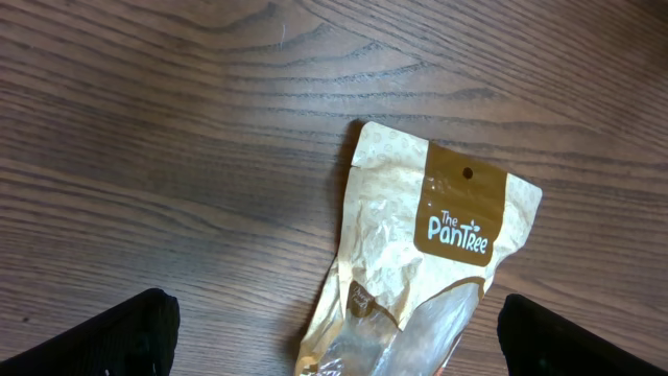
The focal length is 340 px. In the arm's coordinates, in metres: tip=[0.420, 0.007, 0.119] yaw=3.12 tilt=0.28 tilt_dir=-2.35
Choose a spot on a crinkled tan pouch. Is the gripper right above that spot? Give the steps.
Crinkled tan pouch: pixel (439, 210)
Where the gripper would land: (294, 192)
Gap right in the picture ≈ 0.084 m
Gap up in the picture ≈ -0.005 m
Picture right, in the arm's axes = (cos(yaw), sin(yaw)) = (cos(3.12), sin(3.12)) = (-1.000, 0.022)
Picture up, in the arm's axes = (-sin(yaw), cos(yaw)) = (-0.022, -1.000)
Move = gap right · picture right + gap up · picture up = 0.084 · (-1.000, 0.022) + (-0.005) · (-0.022, -1.000) = (-0.084, 0.007) m
New position = tip + move = (0.420, 0.007) + (-0.084, 0.007) = (0.336, 0.014) m
Distance to move = √((-0.084)² + 0.007²) = 0.084 m
Lined up (within 0.02 m)? 0.084 ≥ 0.02, so no
